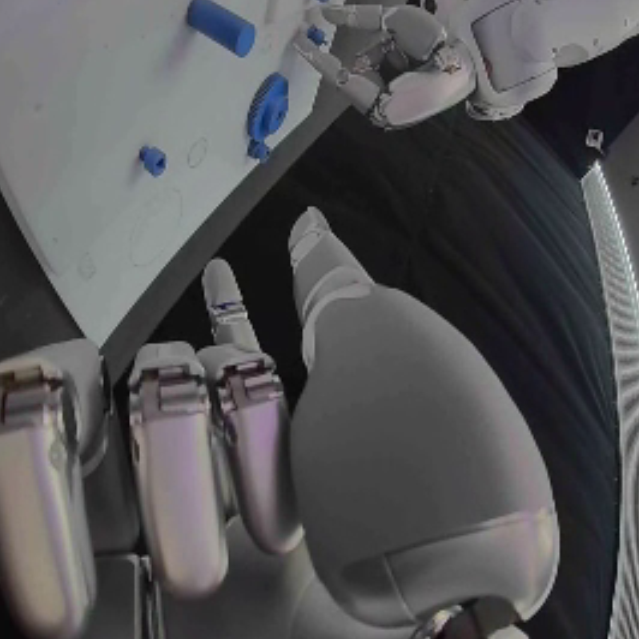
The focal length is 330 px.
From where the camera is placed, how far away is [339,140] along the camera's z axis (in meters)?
1.052

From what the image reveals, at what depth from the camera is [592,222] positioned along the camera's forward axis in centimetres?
194.6

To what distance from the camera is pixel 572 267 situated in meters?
1.482

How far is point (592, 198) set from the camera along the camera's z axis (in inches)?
79.71

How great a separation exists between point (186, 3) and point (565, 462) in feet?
4.458

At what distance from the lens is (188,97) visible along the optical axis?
0.185m

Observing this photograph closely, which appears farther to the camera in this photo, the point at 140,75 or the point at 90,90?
the point at 140,75

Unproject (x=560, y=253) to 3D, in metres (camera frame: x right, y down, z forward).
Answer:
(1.331, -0.286, 1.471)

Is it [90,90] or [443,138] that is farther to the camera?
[443,138]

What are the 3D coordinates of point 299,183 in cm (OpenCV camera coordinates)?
(-5.8, -31.4, 89.7)

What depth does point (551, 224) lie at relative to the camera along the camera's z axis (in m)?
1.550

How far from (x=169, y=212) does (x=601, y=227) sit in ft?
9.110

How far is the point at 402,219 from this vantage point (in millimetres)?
1015

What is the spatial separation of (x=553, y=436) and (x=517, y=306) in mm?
414

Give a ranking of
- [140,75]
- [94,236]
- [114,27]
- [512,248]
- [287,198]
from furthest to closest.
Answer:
[512,248] → [287,198] → [94,236] → [140,75] → [114,27]

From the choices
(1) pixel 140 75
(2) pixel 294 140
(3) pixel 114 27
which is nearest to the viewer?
(3) pixel 114 27

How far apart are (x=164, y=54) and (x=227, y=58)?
2.77 inches

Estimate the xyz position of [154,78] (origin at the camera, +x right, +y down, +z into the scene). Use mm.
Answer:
(-92, -107, 146)

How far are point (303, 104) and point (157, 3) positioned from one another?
30.4 cm

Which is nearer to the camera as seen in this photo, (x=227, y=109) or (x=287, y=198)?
(x=227, y=109)

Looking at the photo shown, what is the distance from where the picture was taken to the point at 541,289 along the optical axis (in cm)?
123.4

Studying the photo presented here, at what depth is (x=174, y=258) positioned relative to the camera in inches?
12.23

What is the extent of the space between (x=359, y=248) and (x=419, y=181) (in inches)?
17.40
